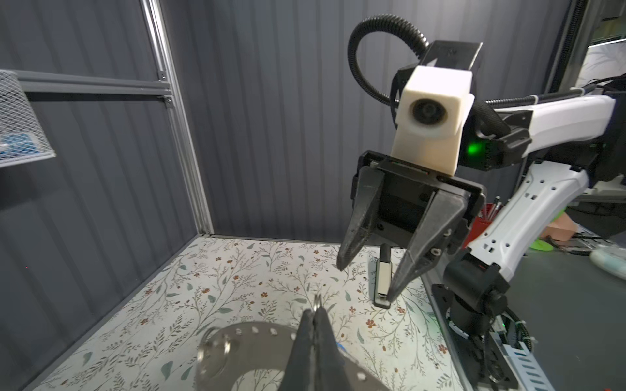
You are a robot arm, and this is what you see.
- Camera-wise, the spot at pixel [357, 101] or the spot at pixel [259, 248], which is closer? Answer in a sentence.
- Out of the spot at pixel [357, 101] and the spot at pixel [259, 248], closest to the camera is the spot at pixel [357, 101].
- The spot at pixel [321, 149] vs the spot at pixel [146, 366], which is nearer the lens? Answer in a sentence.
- From the camera's viewpoint, the closer of the spot at pixel [321, 149] and the spot at pixel [146, 366] is the spot at pixel [146, 366].
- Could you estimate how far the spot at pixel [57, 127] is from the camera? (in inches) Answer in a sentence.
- The spot at pixel [57, 127] has a depth from the camera of 16.5 inches.
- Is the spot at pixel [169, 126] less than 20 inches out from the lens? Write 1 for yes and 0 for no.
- 0
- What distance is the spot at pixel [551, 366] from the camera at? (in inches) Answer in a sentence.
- From where the picture was taken, the spot at pixel [551, 366] is about 14.5 inches away.
